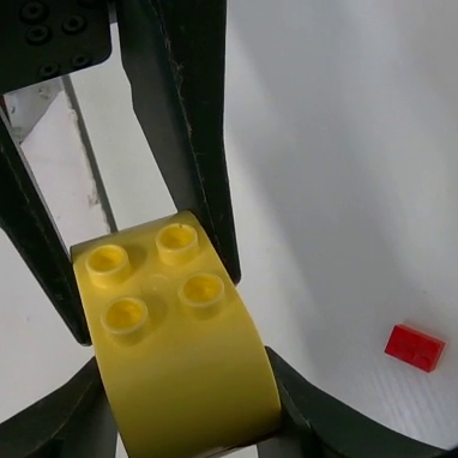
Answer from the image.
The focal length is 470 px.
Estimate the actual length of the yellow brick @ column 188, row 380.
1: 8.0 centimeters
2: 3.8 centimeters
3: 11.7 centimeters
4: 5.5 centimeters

4

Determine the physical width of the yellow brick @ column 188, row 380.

3.1 centimeters

